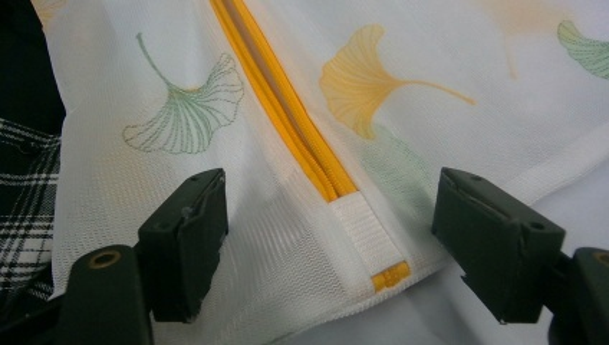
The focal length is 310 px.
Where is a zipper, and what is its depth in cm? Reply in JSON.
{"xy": [309, 148], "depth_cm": 11.3}
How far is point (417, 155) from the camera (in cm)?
11.3
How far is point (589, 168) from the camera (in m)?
0.111
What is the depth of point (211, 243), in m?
0.078
